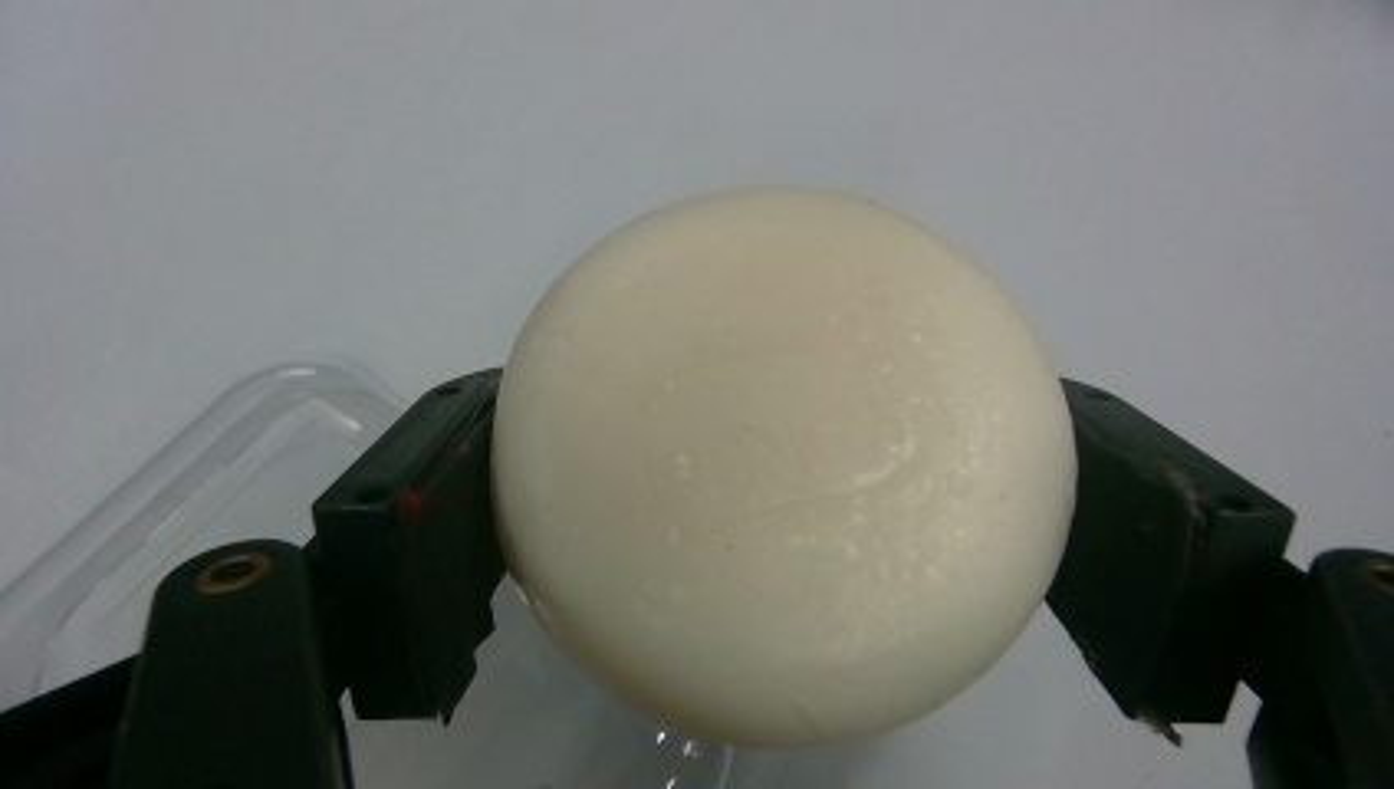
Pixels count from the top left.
the round cream-white soap bar near (787, 442) width, estimated (centimetres) = 6.2
